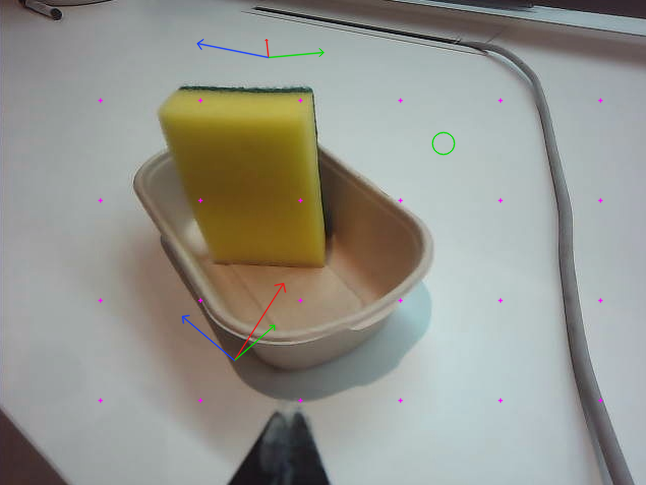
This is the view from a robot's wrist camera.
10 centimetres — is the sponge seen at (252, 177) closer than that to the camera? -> no
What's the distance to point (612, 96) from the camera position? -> 43.6 centimetres
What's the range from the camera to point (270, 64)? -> 54.6 centimetres
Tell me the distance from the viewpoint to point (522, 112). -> 42.1 centimetres
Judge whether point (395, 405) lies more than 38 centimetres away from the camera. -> no
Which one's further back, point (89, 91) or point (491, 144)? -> point (89, 91)
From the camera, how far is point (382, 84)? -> 48.4 centimetres
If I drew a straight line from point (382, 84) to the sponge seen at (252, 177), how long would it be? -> 30.0 centimetres
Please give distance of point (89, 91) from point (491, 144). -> 42.6 centimetres
